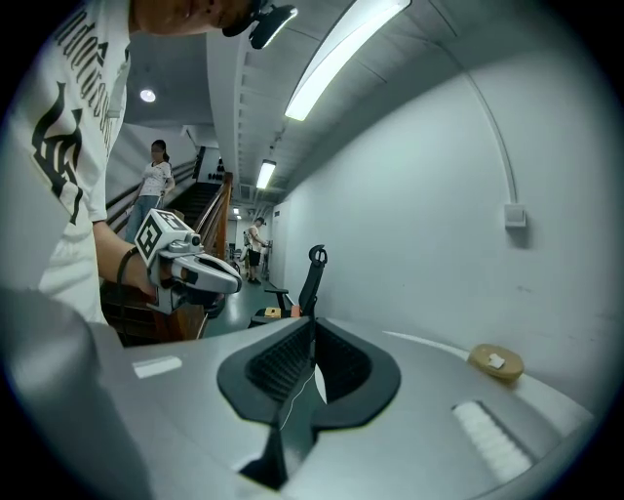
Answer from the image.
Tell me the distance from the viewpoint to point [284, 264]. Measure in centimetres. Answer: 309.7
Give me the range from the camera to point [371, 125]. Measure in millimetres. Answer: 1036
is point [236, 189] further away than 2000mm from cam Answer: yes
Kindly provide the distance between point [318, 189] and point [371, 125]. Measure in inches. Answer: 40.8
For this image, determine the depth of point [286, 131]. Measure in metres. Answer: 1.737
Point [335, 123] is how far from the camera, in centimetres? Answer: 152.4
